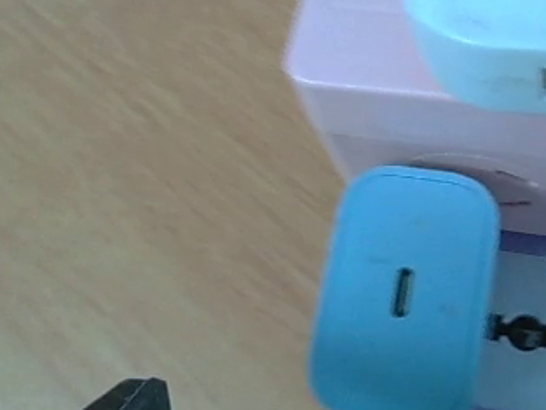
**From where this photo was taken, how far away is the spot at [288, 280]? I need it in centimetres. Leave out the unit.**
20

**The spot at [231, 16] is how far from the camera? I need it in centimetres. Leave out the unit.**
23

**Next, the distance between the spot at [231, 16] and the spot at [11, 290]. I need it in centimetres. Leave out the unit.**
11

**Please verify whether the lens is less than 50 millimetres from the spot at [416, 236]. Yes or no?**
No

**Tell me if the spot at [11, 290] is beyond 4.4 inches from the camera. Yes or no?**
Yes

